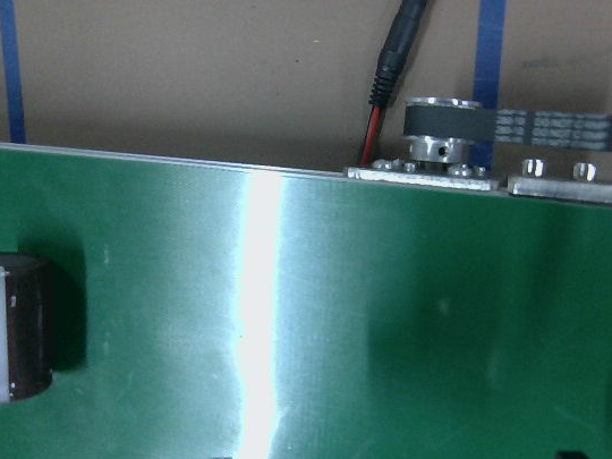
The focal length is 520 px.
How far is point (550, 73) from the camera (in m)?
0.21
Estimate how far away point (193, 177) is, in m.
0.18
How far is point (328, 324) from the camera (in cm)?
18.0
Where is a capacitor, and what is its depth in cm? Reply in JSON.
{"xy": [17, 277], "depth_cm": 18.7}
